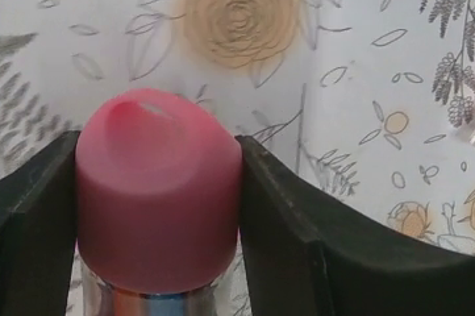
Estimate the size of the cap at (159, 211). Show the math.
True size ~ 4.8 cm
Edge pixels: (159, 91), (159, 292)
Size in pixels = 292 - 91 = 201 px
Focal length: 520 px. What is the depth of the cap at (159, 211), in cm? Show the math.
Distance = focal length * true size / size in pixels = 520 * 4.8 / 201 = 12.4 cm
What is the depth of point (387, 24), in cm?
18.8
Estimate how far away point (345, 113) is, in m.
0.198
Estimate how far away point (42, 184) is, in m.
0.103
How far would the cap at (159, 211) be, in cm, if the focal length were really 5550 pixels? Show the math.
Distance = focal length * true size / size in pixels = 5550 * 4.8 / 201 = 132.5 cm
